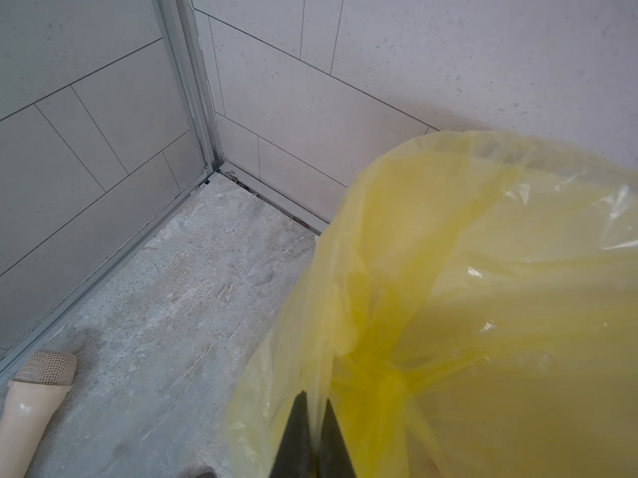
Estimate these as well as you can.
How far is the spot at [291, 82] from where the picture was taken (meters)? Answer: 0.31 meters.
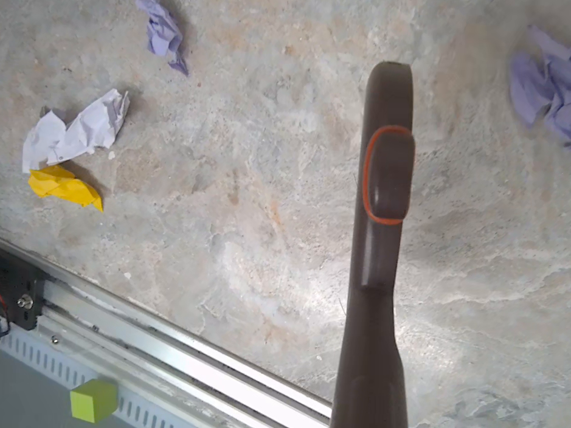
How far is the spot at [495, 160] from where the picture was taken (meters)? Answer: 0.29 meters.
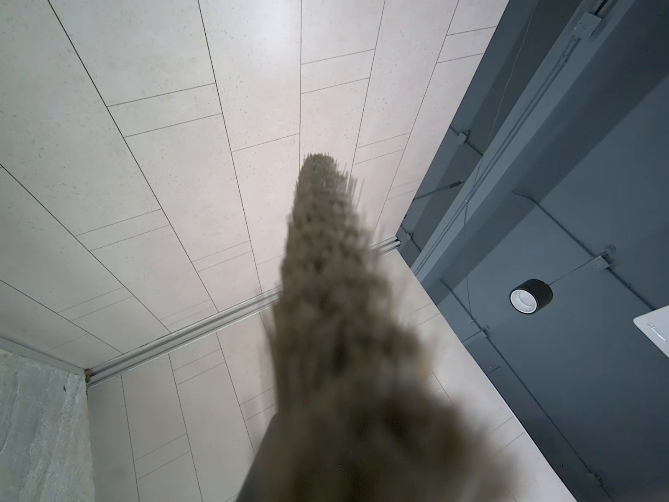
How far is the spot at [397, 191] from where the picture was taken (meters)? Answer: 0.80 meters.
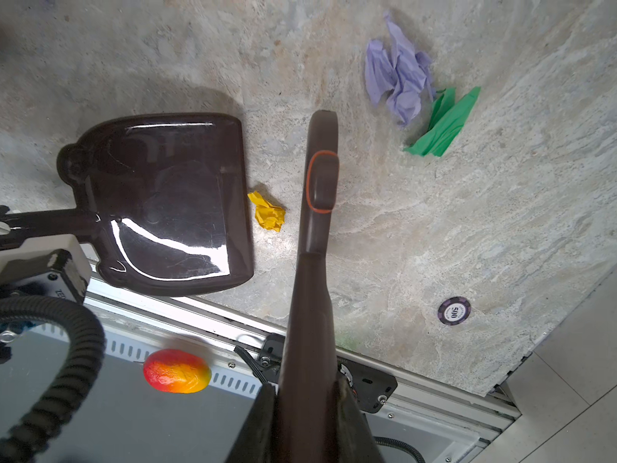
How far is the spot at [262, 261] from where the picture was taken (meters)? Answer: 0.30 meters.
